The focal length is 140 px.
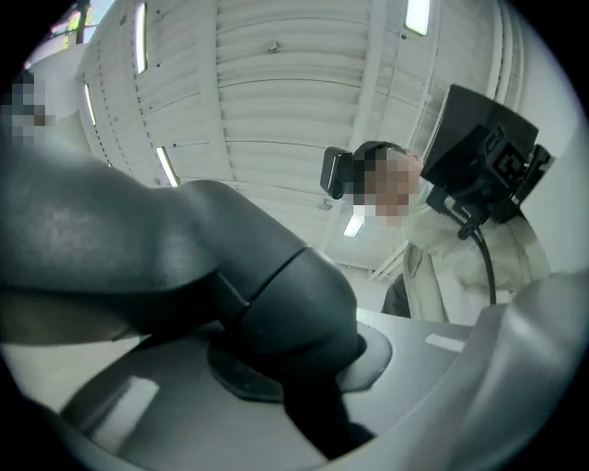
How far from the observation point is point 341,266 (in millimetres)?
2823

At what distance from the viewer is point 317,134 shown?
1.347 meters

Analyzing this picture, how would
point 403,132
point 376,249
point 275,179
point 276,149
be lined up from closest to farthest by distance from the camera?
point 403,132 < point 276,149 < point 275,179 < point 376,249

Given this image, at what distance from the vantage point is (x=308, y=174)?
172.7 centimetres

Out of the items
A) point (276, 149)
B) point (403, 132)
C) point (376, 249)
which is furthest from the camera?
point (376, 249)

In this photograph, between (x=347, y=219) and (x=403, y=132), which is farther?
(x=347, y=219)

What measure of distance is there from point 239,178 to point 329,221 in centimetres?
153.6

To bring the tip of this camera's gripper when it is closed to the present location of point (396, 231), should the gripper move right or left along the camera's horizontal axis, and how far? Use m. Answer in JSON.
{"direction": "right", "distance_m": 1.678}

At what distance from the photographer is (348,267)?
2808 mm

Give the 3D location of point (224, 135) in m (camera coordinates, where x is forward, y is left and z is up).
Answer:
(1.506, 0.916, 1.298)

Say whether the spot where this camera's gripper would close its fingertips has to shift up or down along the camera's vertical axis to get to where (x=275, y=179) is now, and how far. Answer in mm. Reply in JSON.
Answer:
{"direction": "up", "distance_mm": 818}

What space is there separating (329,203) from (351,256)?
1.463 meters

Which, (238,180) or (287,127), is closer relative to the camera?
(287,127)

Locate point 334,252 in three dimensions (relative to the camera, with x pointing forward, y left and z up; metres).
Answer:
(2.674, -0.819, -0.382)

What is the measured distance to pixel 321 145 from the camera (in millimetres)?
1430

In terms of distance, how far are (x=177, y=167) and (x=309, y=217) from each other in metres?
2.616

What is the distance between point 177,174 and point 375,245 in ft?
13.031

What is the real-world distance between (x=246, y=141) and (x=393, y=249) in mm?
2970

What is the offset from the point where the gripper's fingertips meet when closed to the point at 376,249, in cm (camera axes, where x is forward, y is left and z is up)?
(224.8, -155.4, -25.5)

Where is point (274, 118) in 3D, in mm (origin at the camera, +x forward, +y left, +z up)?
(1293, 208, 1300)

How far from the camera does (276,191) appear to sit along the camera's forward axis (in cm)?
204.0

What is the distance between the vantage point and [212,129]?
134.9 cm

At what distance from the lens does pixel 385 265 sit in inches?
90.72

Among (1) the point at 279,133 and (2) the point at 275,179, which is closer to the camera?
(1) the point at 279,133

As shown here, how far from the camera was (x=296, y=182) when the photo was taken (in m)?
1.853

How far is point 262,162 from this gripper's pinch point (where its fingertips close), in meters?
1.959

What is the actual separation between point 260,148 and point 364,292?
2952 millimetres
